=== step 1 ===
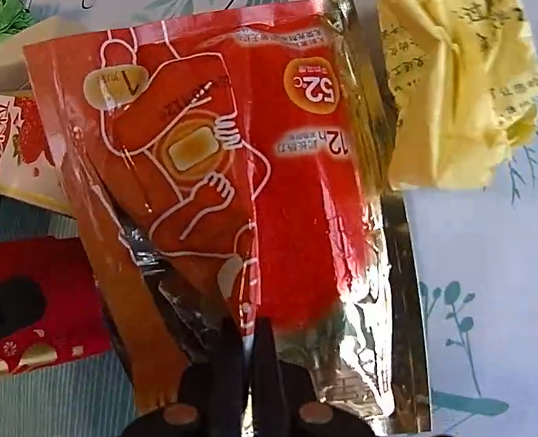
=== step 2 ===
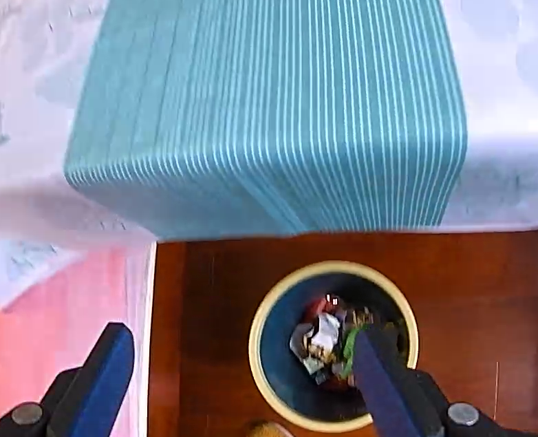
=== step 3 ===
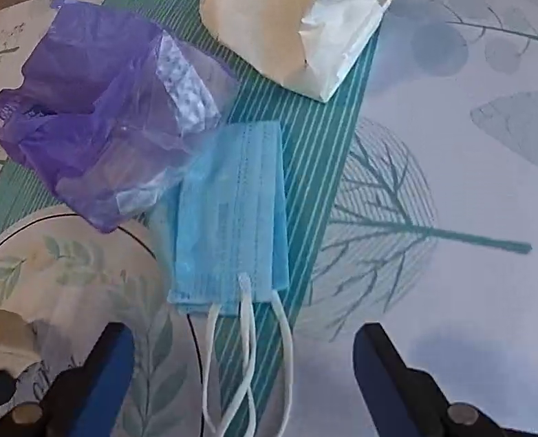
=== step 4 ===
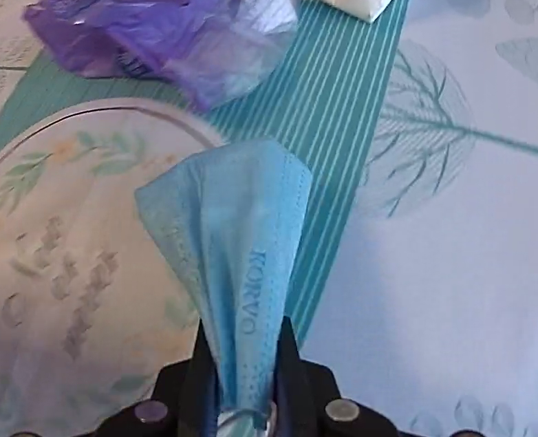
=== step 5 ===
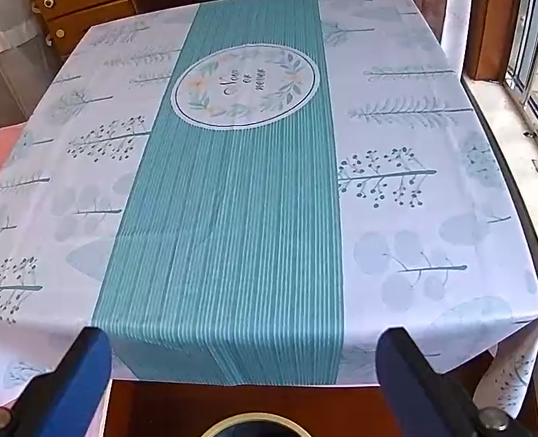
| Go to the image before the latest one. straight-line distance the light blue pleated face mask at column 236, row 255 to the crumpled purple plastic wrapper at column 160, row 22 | 4.5 inches |
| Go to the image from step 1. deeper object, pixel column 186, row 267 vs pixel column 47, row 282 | Pixel column 47, row 282 |
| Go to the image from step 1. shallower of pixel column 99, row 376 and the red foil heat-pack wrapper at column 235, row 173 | The red foil heat-pack wrapper at column 235, row 173 |
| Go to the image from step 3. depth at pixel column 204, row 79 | 6.8 inches |
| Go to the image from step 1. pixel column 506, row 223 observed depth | 4.9 inches |
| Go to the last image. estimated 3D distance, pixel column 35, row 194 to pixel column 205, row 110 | 9.9 inches |
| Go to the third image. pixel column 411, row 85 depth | 7.3 inches |
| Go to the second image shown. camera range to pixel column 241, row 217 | 11.2 inches |
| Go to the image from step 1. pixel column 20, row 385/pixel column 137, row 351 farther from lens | Pixel column 20, row 385 |
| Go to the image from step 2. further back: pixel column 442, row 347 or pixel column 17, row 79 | Pixel column 442, row 347 |
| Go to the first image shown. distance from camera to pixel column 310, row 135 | 4.8 inches |
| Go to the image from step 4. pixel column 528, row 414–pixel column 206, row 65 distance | 7.6 inches |
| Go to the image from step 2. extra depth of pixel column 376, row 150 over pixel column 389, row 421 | 3.9 inches |
